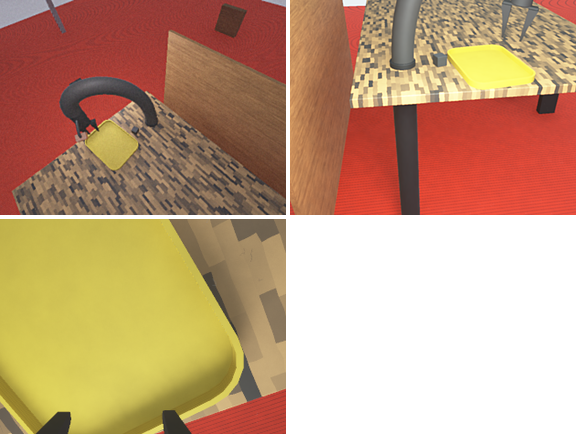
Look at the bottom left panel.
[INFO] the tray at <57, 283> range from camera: 9.6 in.
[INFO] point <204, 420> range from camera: 47.7 in.
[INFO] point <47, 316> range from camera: 10.0 in.
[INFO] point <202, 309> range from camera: 9.4 in.
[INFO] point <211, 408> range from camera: 10.4 in.
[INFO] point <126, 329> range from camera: 9.8 in.
